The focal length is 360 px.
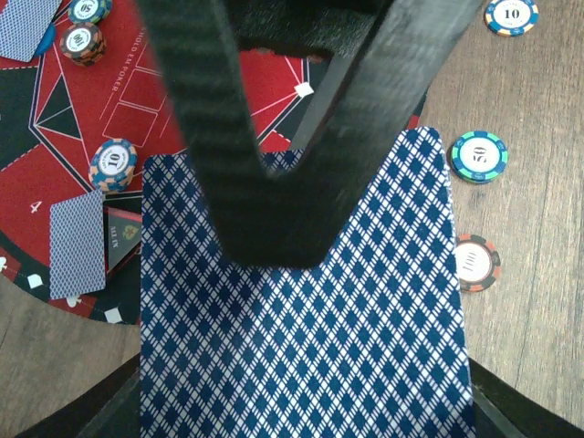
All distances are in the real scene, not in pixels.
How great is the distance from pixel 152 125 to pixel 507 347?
1.102 ft

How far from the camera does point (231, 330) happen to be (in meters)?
0.065

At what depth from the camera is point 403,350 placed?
61mm

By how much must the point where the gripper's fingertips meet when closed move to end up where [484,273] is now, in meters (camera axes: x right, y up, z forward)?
(0.131, -0.001, 0.151)

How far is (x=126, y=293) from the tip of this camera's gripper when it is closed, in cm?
24.2

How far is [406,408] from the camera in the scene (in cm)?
5.9

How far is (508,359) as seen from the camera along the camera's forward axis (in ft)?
0.792

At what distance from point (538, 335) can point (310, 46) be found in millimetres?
243

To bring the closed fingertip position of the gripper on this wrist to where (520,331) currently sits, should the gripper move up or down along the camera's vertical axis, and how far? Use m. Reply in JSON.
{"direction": "down", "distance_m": 0.041}

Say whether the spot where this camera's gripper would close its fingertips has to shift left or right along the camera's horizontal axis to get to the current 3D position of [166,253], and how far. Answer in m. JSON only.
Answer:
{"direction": "left", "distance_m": 0.026}

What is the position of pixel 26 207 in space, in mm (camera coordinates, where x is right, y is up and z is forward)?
(-249, 13, 326)

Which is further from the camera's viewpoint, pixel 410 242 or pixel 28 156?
pixel 28 156

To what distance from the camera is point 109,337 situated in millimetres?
288

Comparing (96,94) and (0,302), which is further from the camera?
(96,94)

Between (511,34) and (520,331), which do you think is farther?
(511,34)

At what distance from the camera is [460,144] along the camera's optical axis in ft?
0.894

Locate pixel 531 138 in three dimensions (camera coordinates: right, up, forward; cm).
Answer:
(18.1, 6.4, 27.2)

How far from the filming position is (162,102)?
1.074 feet

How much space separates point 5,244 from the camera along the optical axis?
0.321 metres

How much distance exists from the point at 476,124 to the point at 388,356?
10.74 inches

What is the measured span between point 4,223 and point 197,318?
361 mm

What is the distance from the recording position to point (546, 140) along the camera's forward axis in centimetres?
27.0

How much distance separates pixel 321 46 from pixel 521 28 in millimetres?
260

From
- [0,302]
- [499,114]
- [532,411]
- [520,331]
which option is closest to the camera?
[532,411]

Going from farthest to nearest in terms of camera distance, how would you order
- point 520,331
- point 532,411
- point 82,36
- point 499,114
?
1. point 82,36
2. point 499,114
3. point 520,331
4. point 532,411

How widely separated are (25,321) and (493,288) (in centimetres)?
37.8

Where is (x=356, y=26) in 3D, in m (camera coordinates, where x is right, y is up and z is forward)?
(0.021, 0.068, 0.124)
